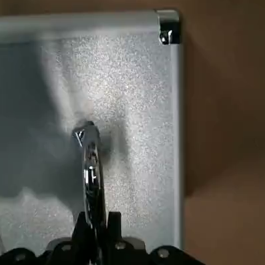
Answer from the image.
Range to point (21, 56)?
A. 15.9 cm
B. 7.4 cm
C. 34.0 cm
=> A
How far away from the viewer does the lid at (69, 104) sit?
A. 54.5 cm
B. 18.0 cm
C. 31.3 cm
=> B
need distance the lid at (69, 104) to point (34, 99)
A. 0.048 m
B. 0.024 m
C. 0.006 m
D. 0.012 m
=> B
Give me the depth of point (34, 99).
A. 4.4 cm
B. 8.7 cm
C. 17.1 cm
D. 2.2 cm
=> C
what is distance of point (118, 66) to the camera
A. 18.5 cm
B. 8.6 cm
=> A
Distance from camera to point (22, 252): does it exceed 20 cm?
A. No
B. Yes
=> A
